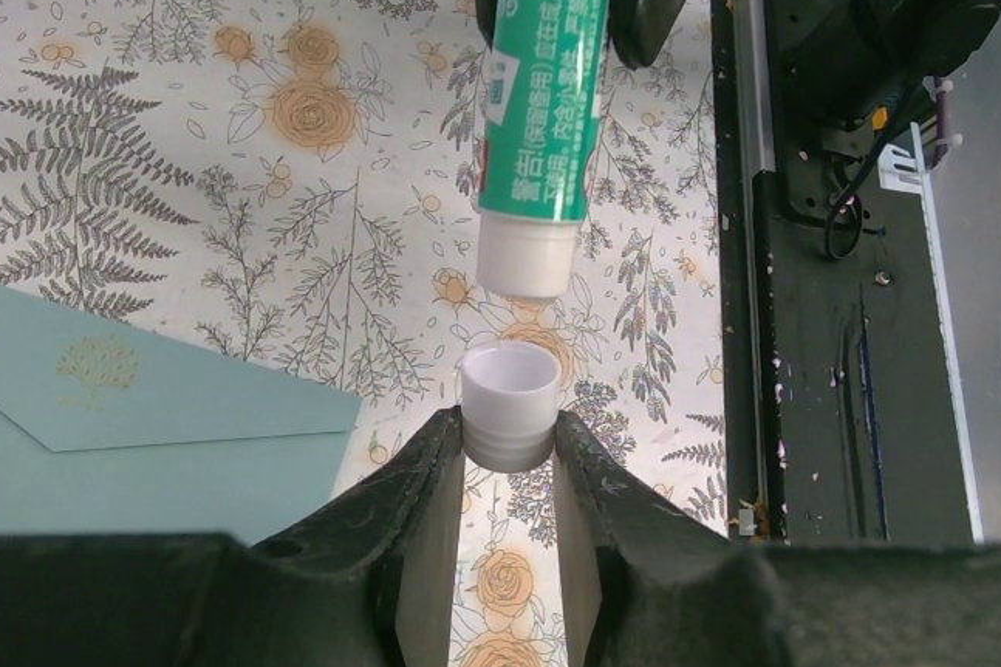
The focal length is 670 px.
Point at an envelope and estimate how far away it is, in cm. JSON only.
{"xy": [51, 421], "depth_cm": 27.4}
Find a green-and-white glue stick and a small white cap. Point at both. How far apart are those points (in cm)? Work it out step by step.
Green-and-white glue stick: pixel (553, 3), depth ≈ 10.1 cm
Small white cap: pixel (506, 367), depth ≈ 13.3 cm
Gap across the image ≈ 5.7 cm
Depth gap = 13.3 - 10.1 = 3.2 cm
Total distance = √(gap across the image² + depth gap²) = √(5.7² + 3.2²) = 6.5 cm
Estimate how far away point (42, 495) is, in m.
0.27
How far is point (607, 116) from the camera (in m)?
0.39
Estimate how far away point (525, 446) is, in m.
0.13
